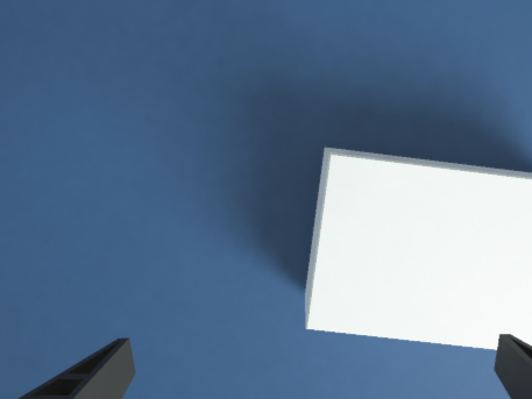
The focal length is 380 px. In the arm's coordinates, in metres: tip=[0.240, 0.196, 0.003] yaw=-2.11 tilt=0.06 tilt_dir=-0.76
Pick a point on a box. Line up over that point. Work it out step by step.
Box: at (442, 250)
Spot straight below the gripper: (309, 257)
Gap right in the image ≈ 0.055 m
Gap up in the image ≈ 0.015 m
Image right, in the arm's axes = (cos(yaw), sin(yaw)) = (cos(-2.11), sin(-2.11)) = (-0.513, -0.858)
Image up, in the arm's axes = (-sin(yaw), cos(yaw)) = (0.858, -0.513)
Move = gap right × image right + gap up × image up = 0.055 × (-0.513, -0.858) + 0.015 × (0.858, -0.513) = (-0.015, -0.055) m
Target = tip + move = (0.240, 0.196) + (-0.015, -0.055) = (0.225, 0.141) m
Distance to move = √((-0.015)² + (-0.055)²) = 0.057 m
Lined up before moving (within 0.02 m)? 0.057 ≥ 0.02, so no
